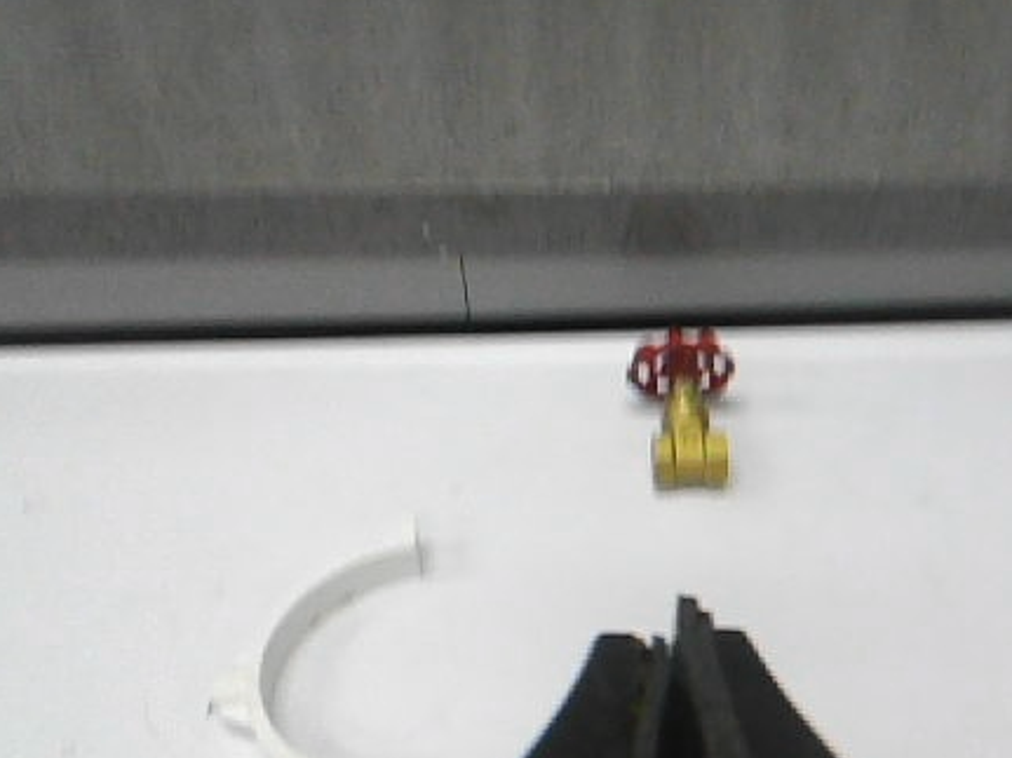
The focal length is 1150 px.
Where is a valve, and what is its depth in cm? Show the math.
Location: (682, 371)
Edges: (680, 327), (680, 486)
Apparent size = 486 - 327 = 159 px
Real size: about 7.6 cm
Distance from the camera = focal length * real size / apparent size = 1150 * 7.6 / 159 = 55.0 cm
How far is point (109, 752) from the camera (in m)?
0.424
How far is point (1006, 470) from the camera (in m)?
0.539
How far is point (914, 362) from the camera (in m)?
0.601
